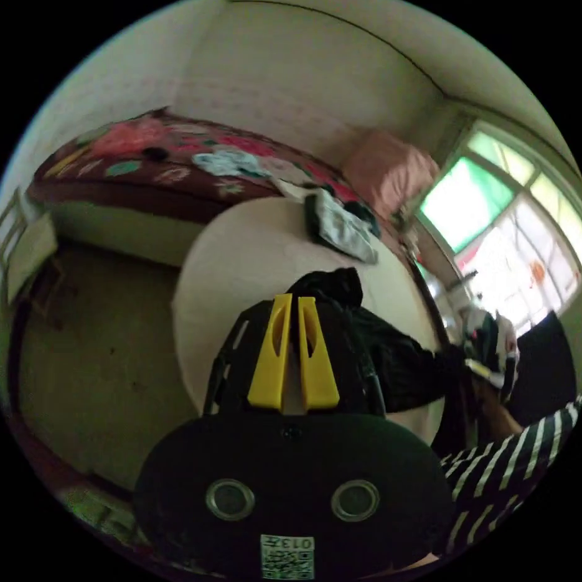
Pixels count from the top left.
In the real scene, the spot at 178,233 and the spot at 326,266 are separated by 801 mm, point to point.
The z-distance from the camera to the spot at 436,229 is 1657 mm.
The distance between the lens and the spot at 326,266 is 608 mm.
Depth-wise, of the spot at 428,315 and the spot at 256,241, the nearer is the spot at 256,241.
